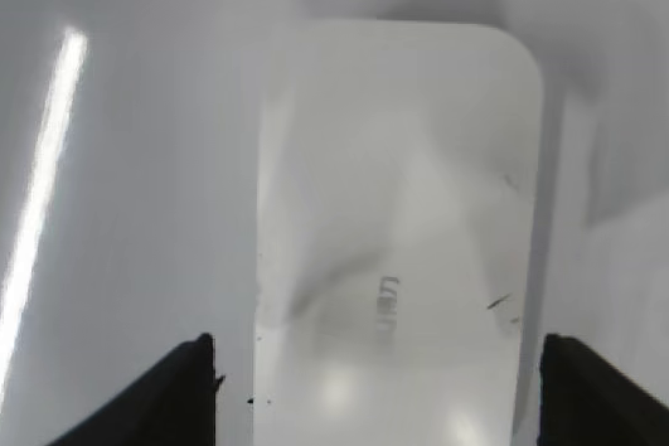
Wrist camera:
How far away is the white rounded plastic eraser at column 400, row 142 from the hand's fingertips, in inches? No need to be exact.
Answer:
2 inches
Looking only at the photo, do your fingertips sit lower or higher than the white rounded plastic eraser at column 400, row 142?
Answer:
lower
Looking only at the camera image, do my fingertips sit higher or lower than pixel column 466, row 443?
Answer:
higher
